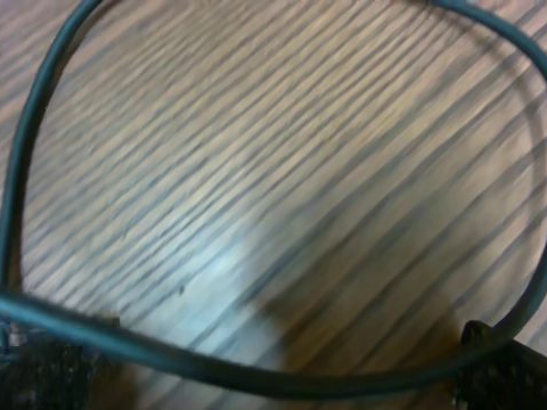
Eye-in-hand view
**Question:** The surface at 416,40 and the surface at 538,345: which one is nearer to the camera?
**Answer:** surface at 538,345

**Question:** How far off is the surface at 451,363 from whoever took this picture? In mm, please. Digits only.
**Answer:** 93

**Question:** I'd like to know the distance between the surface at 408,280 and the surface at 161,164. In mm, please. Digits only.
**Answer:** 79

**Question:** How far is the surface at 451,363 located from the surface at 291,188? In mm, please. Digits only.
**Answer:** 62

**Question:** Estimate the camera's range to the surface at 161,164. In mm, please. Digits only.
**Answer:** 112

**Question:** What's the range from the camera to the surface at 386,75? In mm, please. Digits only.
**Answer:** 115

